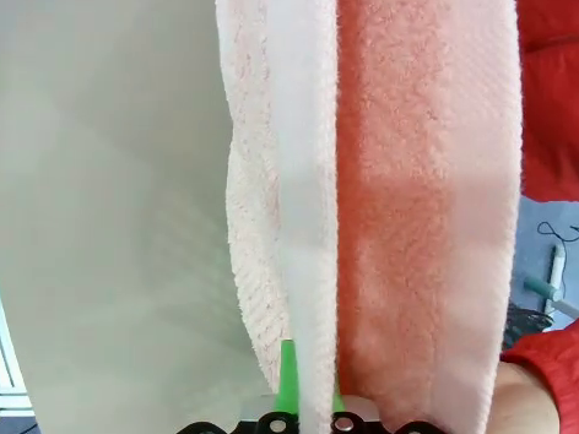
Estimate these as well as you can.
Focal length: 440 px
**Question:** between the spot at column 526, row 282 and the spot at column 226, row 326 which is further from camera
**Answer:** spot at column 526, row 282

**Question:** Estimate the distance from the camera to the spot at column 59, row 173. Answer in cm.
**Answer:** 43.9

**Question:** How far off is the spot at column 200, row 269 from the spot at column 59, row 173 (cm)?
**Answer:** 19.4

**Question:** what is distance of the spot at column 574, row 120 to the camera
Answer in cm.
**Answer:** 38.8

**Question:** Check if the spot at column 4, row 185 is closer to camera than the spot at column 220, row 379. Return a boolean.
**Answer:** true

